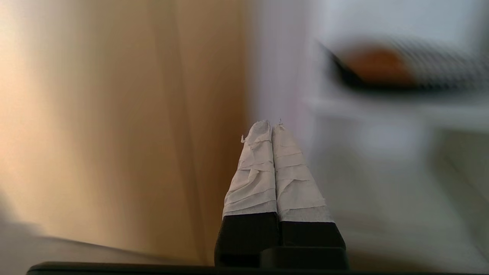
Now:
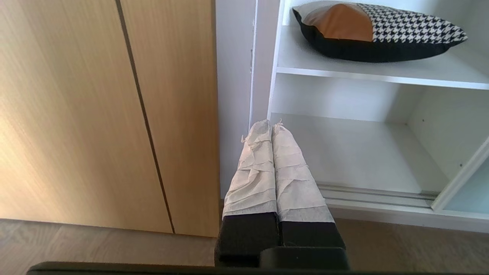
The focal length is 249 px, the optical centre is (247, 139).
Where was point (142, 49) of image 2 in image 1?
[186, 90]
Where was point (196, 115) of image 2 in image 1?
[231, 149]
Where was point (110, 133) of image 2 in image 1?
[152, 163]
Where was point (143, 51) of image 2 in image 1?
[186, 92]
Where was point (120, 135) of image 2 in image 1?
[160, 166]
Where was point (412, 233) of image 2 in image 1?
out of view
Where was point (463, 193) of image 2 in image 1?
out of view
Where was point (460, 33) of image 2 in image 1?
out of view
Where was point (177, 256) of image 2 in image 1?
out of view
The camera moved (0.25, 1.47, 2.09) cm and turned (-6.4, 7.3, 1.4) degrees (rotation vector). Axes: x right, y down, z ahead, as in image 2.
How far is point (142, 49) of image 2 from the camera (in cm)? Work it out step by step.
In image 1: (186, 90)
Lens distortion: small
With the camera's turn undone = (186, 90) rotated by (6.4, -7.3, -1.4) degrees = (147, 60)
Disparity in y = 60 - 49 = 11 px
Pixels from centre = 60 - 139 = -79 px
Depth = (focal length · move down - pixels from centre · move ahead) / disparity = (249 · 1.47 - (-79) · 2.09) / 11 = (366.03 - (-165.11)) / 11 = 531.14 / 11 = 48.3 cm
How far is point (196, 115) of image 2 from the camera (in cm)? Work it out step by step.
In image 1: (231, 149)
Lens distortion: small
With the camera's turn undone = (231, 149) rotated by (6.4, -7.3, -1.4) degrees = (199, 122)
Disparity in y = 122 - 115 = 7 px, too small to triangulate
Estimated depth ≈ 56.2 cm
